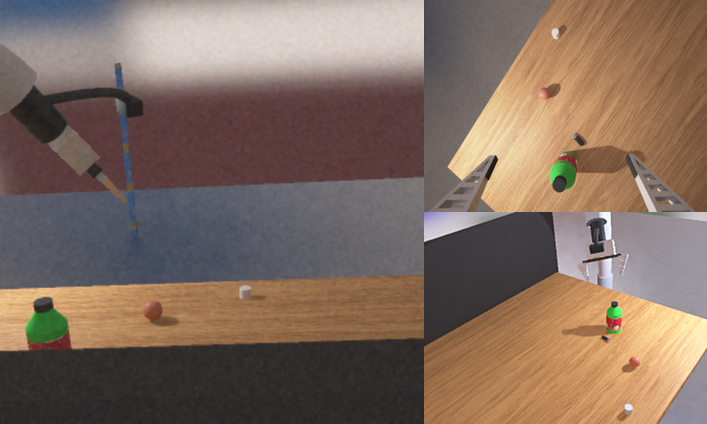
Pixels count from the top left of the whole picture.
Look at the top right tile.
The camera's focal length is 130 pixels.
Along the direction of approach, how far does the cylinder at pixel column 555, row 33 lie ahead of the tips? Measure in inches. About 16.4 in.
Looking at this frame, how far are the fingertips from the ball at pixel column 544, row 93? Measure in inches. 12.1 in.
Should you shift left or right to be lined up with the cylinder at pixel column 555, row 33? Left, I think.
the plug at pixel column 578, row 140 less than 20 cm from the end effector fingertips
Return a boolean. False
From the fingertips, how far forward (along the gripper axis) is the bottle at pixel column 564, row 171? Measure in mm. Approximately 94 mm.
